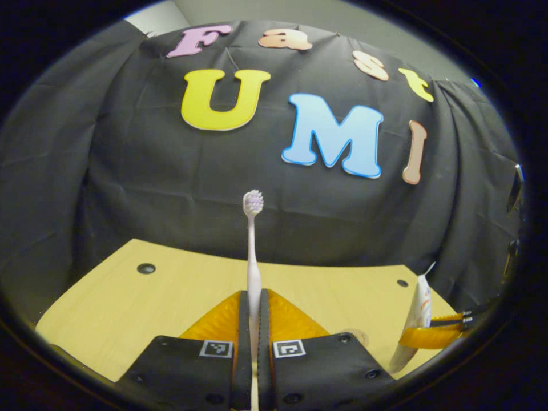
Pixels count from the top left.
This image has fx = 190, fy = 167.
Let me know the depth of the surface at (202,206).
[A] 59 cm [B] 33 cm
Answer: A
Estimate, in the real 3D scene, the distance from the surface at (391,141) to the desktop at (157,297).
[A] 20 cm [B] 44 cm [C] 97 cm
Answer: C
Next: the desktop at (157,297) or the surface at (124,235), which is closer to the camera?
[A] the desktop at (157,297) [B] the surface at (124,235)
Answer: A
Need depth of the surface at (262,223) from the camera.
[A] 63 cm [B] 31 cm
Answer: A
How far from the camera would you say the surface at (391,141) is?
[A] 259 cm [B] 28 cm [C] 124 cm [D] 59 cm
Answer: D
